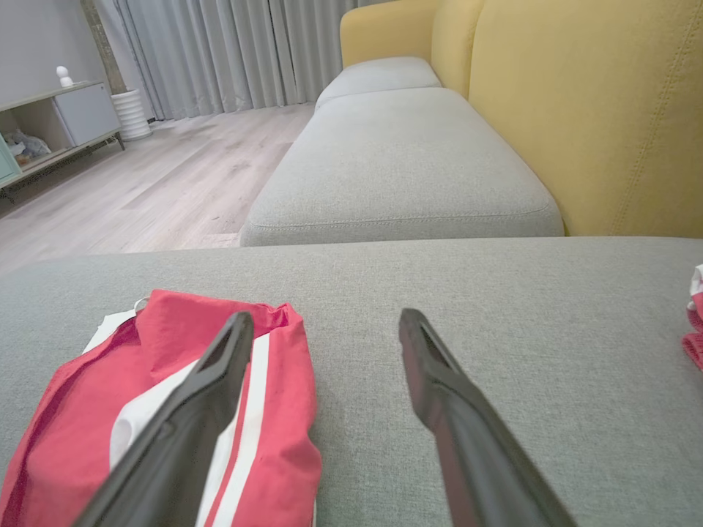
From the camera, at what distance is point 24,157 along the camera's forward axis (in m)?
2.03

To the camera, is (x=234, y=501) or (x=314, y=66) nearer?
(x=234, y=501)

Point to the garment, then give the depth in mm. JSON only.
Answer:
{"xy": [86, 424], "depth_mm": 207}

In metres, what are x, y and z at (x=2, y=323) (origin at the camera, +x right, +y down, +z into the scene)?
(-0.414, 0.069, 0.381)

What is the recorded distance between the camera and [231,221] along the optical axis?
56.58 inches

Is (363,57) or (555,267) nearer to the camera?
(555,267)

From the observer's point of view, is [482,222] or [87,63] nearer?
[482,222]

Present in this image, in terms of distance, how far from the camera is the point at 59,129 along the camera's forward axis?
218.3 centimetres

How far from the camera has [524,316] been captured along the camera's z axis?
1.038 ft

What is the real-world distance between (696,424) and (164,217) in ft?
5.59

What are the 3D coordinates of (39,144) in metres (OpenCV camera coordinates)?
(-1.960, -0.759, 2.129)

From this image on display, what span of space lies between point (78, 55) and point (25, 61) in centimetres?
49.1

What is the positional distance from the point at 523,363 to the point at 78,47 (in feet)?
12.06

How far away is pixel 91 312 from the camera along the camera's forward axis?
375 millimetres

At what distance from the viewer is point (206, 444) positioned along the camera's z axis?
0.225 ft

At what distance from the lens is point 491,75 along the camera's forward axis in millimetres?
1128

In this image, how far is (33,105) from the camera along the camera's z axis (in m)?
2.11

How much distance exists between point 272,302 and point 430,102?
1.04 metres
